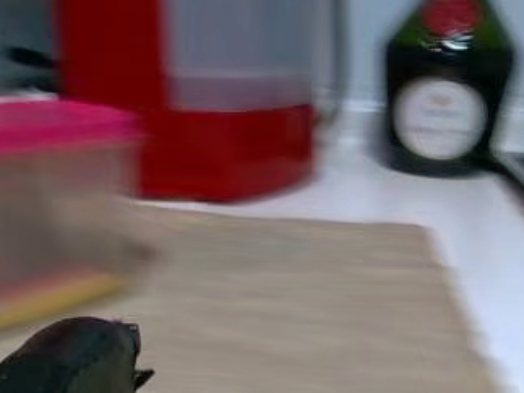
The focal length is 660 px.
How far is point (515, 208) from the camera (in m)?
0.399
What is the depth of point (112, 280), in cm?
24.4
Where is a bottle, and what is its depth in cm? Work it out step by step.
Pixel: (450, 54)
Edges: (390, 41), (511, 42)
Apparent span = sqrt((511 - 390)^2 + (42 - 41)^2) = 121 px
Actual span ≈ 8.3 cm
Distance = focal length * actual span / apparent span = 660 * 8.3 / 121 = 45.3 cm
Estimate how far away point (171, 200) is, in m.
0.384
